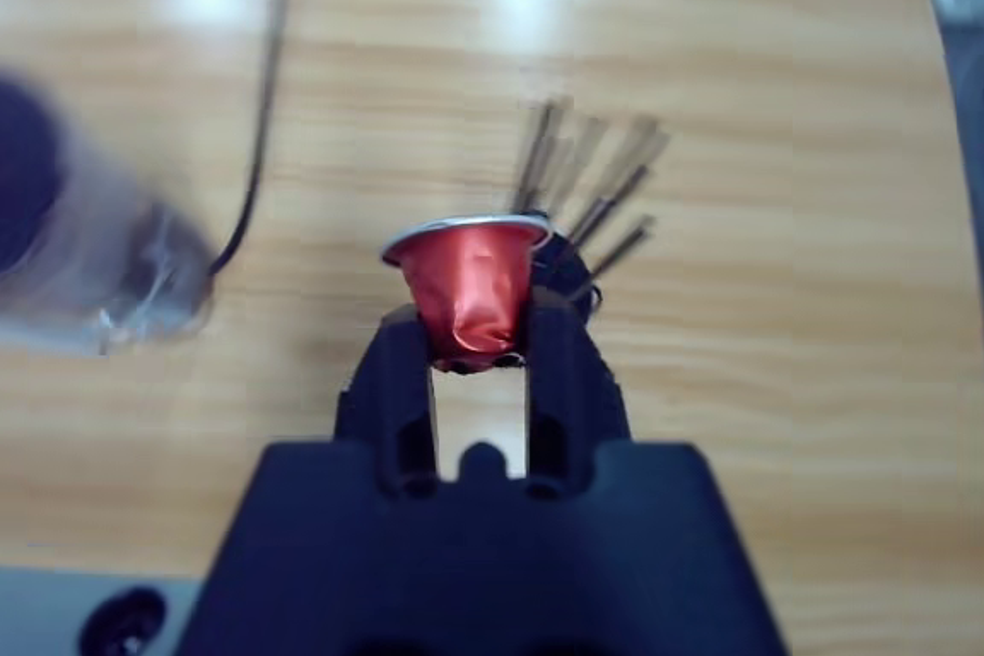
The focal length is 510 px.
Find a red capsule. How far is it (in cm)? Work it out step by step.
Location: (467, 265)
Edges: (466, 217), (466, 368)
Span in the image = 368 - 217 = 151 px
True span ≈ 3.1 cm
Distance = focal length · true span / span in the image = 510 · 3.1 / 151 = 10.5 cm
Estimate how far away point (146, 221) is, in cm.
26.9
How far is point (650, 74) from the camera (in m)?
0.426
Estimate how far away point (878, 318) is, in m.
0.409
